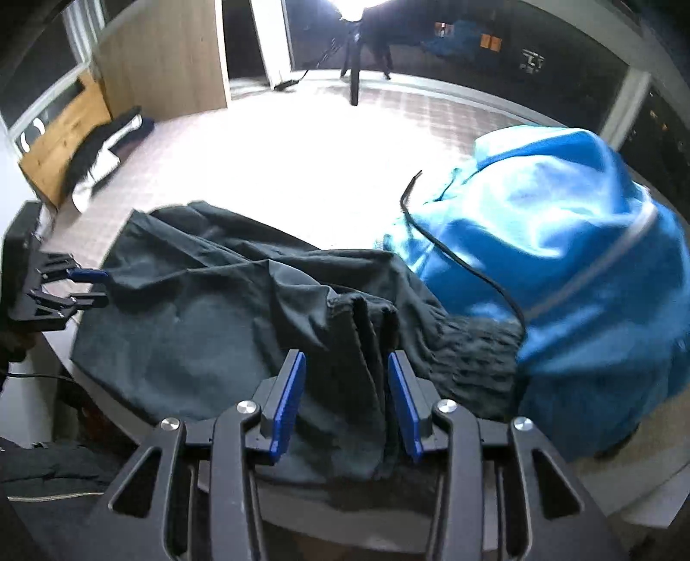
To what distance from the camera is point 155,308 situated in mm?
241

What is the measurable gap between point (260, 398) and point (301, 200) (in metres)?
0.29

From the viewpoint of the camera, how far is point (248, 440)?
6.2 centimetres

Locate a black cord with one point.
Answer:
[453,255]

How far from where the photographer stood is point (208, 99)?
45.7cm

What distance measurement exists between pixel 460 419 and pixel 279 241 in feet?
0.86

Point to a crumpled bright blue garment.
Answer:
(560, 259)

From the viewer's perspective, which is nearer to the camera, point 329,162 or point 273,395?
point 273,395

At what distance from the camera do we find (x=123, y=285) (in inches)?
9.31

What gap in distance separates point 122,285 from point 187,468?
0.29 m

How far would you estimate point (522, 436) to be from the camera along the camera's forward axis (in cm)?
5.4

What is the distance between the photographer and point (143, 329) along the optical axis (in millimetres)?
231

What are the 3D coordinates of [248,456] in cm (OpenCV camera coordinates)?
(-2.6, 4.6, 5.7)

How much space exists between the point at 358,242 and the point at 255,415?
0.790 ft

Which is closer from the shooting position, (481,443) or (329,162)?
(481,443)

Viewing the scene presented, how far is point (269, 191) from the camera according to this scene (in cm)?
33.3

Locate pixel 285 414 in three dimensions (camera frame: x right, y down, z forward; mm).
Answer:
(-19, 40, 76)

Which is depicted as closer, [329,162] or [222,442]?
[222,442]

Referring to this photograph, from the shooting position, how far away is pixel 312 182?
338 mm
